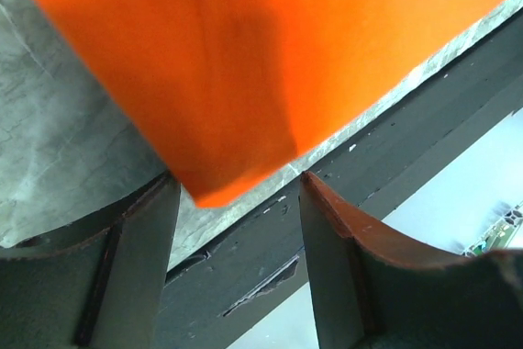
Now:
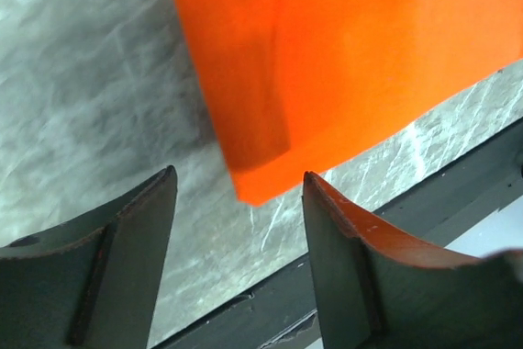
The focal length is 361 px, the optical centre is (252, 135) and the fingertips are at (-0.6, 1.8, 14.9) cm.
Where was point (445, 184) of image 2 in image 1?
[448, 87]
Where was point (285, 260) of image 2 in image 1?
[244, 208]
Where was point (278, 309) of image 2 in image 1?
[249, 262]
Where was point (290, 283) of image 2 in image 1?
[257, 232]
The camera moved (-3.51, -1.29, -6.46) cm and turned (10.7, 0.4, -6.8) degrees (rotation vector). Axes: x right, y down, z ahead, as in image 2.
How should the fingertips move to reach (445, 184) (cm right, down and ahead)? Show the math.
In image 1: (448, 87)
Lens distortion: small
Corrected for the turn = (448, 87) rotated by (-10.7, -0.4, 6.8) degrees = (445, 178)
Shift in y = 178 − 184 = -6 px, too small to triangulate
Depth ≈ 30.3 cm
Right of the camera ≈ 16.4 cm
Down from the camera ≈ 4.1 cm
From the fingertips = (right, down, depth) − fingertips = (16.4, 4.1, 30.3) − (-0.6, 1.8, 14.9) = (17.0, 2.3, 15.4) cm
Would closing now pinch that exact spot? no
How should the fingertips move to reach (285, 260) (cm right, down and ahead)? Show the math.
In image 1: (244, 208)
Lens distortion: small
Corrected for the turn = (244, 208) rotated by (-10.7, -0.4, 6.8) degrees = (228, 280)
Shift in x = 228 − 285 = -57 px
Pixels from centre = 228 − 252 = -24 px
Depth = (focal length × move right − pixels from centre × move ahead) / shift = (361 × (-3.51) − (-24) × (-6.46)) / (-57) = (-1267.11 − 155.04) / (-57) = -1422.15 / (-57) = 25.0 cm
Right of the camera = (x − centre x) × depth / focal length = (285 − 252) × 25.0 / 361 = 2.3 cm
Down from the camera = (y − centre y) × depth / focal length = (260 − 135) × 25.0 / 361 = 8.7 cm
From the fingertips = (right, down, depth) − fingertips = (2.3, 8.7, 25.0) − (-0.6, 1.8, 14.9) = (2.9, 6.9, 10.1) cm
Would closing now pinch that exact spot? no
